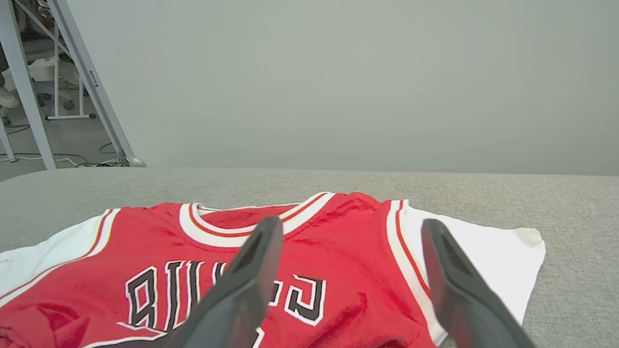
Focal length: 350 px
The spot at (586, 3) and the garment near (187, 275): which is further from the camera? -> spot at (586, 3)
